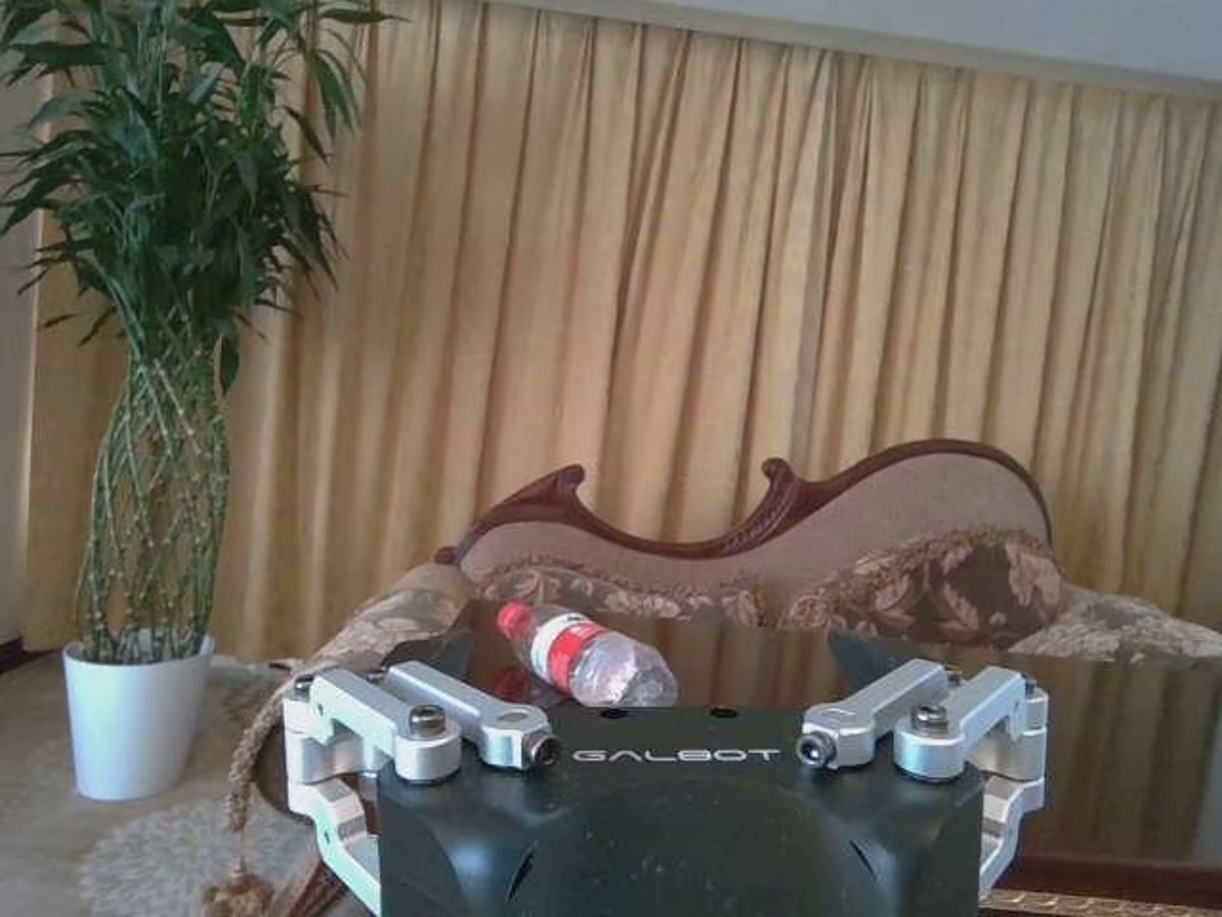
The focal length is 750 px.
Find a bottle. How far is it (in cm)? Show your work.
Pixel: (596, 663)
Edge pixels: (570, 693), (600, 627)
Span in the image = √((600 − 570)² + (693 − 627)²) = 72 px
True span ≈ 5.7 cm
Distance = focal length × true span ÷ span in the image = 750 × 5.7 ÷ 72 = 59.4 cm
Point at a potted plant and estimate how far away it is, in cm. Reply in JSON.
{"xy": [159, 161], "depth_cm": 166.6}
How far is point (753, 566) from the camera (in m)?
2.035
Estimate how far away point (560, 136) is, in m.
2.504
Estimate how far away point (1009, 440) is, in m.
2.633
